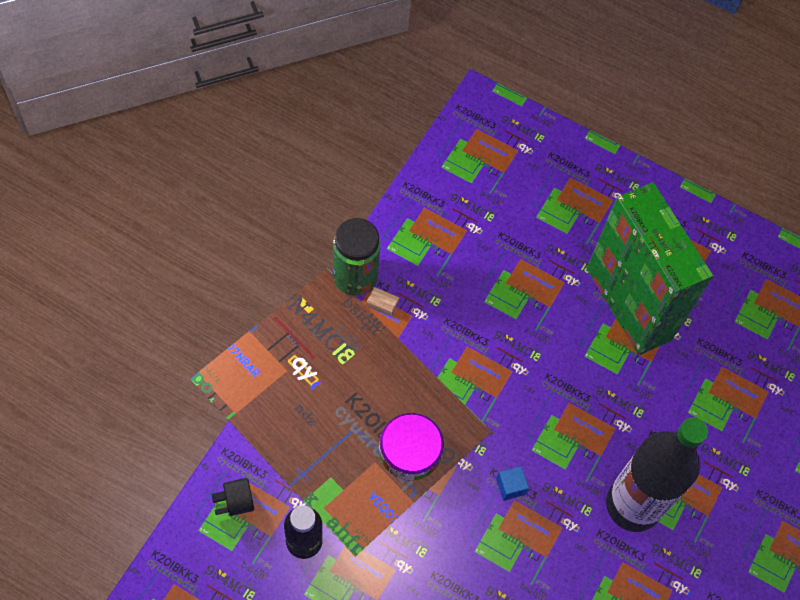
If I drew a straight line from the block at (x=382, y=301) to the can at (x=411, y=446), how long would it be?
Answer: 0.22 meters
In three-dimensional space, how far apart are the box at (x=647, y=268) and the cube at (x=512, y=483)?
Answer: 0.33 meters
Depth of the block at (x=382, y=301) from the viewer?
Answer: 1.75 meters
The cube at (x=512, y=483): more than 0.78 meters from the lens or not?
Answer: yes
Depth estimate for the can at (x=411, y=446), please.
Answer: 1.65 meters
